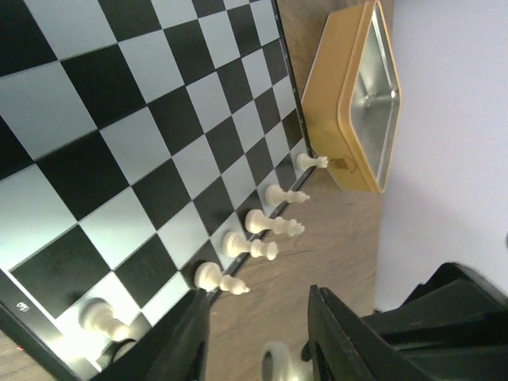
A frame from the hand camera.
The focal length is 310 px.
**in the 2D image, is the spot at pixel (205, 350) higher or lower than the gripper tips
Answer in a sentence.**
The spot at pixel (205, 350) is lower in the 2D image.

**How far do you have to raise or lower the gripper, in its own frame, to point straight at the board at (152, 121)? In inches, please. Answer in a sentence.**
You need 1.4 inches up.

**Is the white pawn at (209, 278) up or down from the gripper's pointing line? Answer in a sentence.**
Go down.

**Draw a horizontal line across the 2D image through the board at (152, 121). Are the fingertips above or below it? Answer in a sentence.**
In the 2D image, the fingertips are below the board at (152, 121).

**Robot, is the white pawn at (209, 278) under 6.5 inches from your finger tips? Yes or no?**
Yes.

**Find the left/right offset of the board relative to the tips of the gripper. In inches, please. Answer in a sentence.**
That's 2.3 inches to the left.

